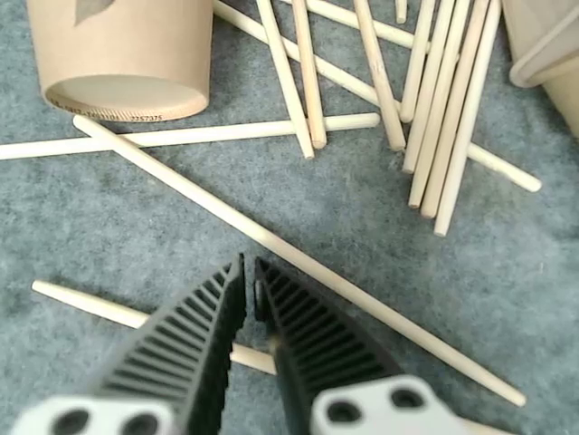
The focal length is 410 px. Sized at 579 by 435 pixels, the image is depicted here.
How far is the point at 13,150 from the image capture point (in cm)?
15.5

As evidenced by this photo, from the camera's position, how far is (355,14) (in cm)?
16.9

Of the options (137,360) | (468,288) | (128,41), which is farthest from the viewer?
(468,288)

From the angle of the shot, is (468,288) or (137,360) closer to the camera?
(137,360)

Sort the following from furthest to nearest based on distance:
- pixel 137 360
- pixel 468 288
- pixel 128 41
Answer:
pixel 468 288, pixel 128 41, pixel 137 360

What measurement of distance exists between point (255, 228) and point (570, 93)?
0.397ft

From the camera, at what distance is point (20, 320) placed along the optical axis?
14.2cm

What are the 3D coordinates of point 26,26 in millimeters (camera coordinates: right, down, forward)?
(-111, -81, 173)

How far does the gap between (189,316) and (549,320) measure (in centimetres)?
12.3

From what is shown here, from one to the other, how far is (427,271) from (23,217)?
0.149 m

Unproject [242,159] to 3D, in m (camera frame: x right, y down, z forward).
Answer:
(-0.018, -0.023, 0.157)

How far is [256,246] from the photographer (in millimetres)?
149

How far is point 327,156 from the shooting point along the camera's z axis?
15.8 centimetres

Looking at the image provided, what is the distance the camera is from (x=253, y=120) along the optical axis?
16.1 cm

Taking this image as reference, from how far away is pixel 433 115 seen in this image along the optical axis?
164 millimetres

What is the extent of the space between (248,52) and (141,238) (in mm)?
86

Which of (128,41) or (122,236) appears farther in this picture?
(122,236)

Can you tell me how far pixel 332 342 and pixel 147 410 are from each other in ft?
0.135

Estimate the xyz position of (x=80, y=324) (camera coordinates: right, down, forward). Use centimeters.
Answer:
(-7.2, 3.6, 14.1)

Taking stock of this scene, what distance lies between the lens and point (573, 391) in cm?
13.6

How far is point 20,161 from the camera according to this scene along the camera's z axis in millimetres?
156

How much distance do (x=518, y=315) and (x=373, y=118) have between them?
88 millimetres

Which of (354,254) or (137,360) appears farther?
(354,254)
